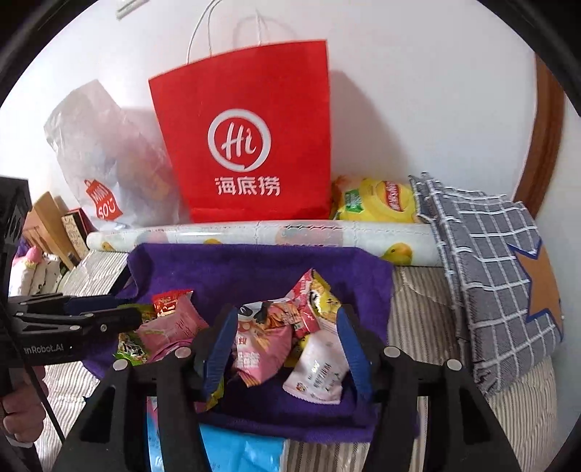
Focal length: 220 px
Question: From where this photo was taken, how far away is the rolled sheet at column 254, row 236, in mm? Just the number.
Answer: 280

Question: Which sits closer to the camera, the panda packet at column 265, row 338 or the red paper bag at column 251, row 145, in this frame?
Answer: panda packet

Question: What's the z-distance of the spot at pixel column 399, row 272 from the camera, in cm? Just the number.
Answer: 27.5

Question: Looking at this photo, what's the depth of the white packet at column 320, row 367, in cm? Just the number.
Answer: 15.6

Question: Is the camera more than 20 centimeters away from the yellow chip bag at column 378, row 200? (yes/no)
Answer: Yes

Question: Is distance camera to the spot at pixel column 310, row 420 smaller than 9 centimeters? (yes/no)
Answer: No

